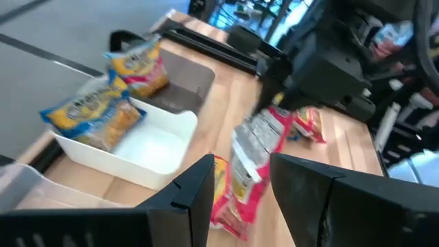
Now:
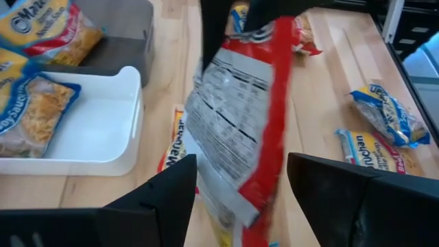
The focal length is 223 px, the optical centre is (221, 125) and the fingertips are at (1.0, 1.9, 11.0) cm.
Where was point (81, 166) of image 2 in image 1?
[139, 171]
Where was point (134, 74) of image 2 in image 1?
[192, 117]
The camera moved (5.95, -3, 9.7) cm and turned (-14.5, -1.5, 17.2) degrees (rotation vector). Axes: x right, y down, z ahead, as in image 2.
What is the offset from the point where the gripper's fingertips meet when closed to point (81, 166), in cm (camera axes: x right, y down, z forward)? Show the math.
In image 1: (139, 171)
Lens distortion: small
With the camera's turn undone = (139, 171) rotated by (14.5, 1.5, -17.2) degrees = (156, 135)
Parallax in x = 156 − 81 = 75 px
Pixels from centre = 156 − 221 = -65 px
Depth = (focal length × move right − pixels from centre × move ahead) / parallax = (223 × 5.95 − (-65) × 9.7) / 75 = (1326.85 − (-630.5)) / 75 = 1957.35 / 75 = 26.1 cm
Right of the camera ≈ -16.7 cm
Down from the camera ≈ 4.8 cm
From the fingertips = (right, down, depth) − fingertips = (-16.7, 4.8, 26.1) − (1.0, 1.9, 11.0) = (-17.7, 2.9, 15.1) cm
Between the fingers? no
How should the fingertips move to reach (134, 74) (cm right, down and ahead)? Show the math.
In image 1: (192, 117)
Lens distortion: small
With the camera's turn undone = (192, 117) rotated by (14.5, 1.5, -17.2) degrees = (187, 68)
Parallax in x = 187 − 134 = 53 px
Pixels from centre = 187 − 221 = -34 px
Depth = (focal length × move right − pixels from centre × move ahead) / parallax = (223 × 5.95 − (-34) × 9.7) / 53 = (1326.85 − (-329.8)) / 53 = 1656.65 / 53 = 31.3 cm
Right of the camera ≈ -12.3 cm
Down from the camera ≈ -7.3 cm
From the fingertips = (right, down, depth) − fingertips = (-12.3, -7.3, 31.3) − (1.0, 1.9, 11.0) = (-13.3, -9.2, 20.3) cm
Between the fingers? no
